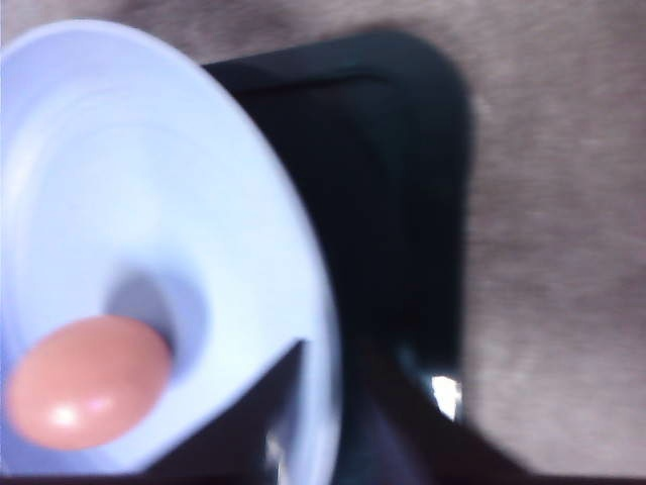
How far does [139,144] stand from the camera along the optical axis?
0.154 meters

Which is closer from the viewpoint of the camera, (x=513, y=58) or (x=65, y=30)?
(x=513, y=58)

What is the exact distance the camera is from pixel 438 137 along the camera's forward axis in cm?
11.4

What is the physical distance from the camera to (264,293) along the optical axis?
14.2 cm

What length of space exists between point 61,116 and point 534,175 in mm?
158

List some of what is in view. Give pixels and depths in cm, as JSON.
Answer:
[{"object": "light-blue plate", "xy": [150, 151], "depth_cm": 15.3}, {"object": "black tray", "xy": [403, 182], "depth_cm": 12.1}, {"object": "pinkish-brown egg", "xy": [85, 379], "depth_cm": 14.6}]

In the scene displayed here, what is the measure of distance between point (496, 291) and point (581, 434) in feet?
0.135

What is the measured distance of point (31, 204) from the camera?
0.621ft

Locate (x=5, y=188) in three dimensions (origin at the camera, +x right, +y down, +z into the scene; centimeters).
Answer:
(-13.4, -2.2, 18.7)

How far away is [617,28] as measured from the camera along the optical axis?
0.323 ft

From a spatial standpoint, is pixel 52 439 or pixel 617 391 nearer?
pixel 617 391

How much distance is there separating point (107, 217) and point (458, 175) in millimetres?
132

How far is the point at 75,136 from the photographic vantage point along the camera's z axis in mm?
168

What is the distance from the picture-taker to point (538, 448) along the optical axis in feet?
0.398

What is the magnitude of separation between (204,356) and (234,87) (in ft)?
0.299

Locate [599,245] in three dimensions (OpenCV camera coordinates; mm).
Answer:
(62, 1, 107)

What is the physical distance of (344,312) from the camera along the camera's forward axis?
13.5 cm
